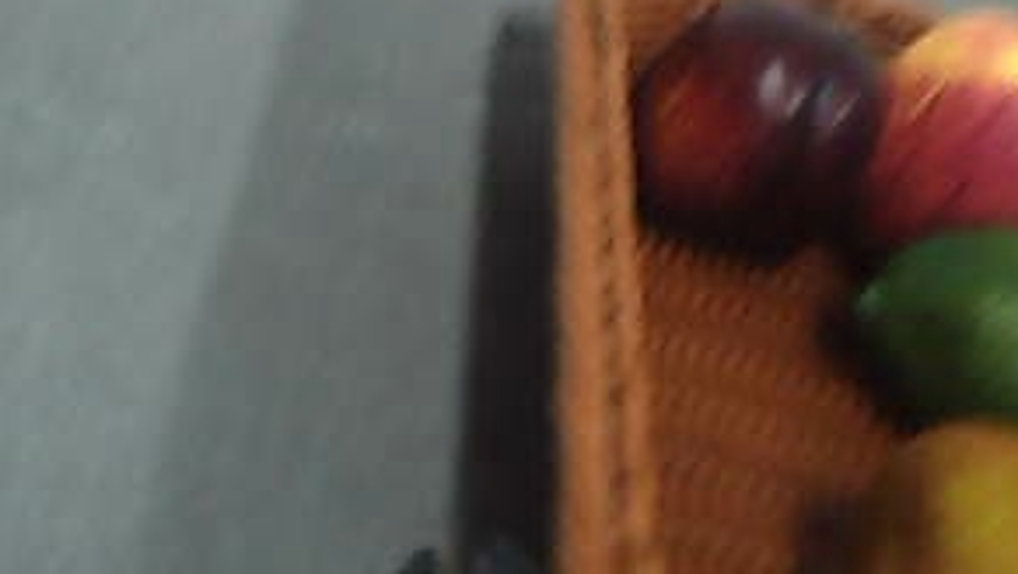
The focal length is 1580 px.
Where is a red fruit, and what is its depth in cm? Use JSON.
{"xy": [1005, 131], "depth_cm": 39.3}
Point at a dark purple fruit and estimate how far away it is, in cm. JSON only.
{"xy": [764, 103], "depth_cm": 37.9}
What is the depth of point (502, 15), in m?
0.496
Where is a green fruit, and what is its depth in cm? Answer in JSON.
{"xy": [1012, 323], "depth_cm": 35.7}
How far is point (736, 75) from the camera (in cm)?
38.1
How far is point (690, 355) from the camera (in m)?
0.372
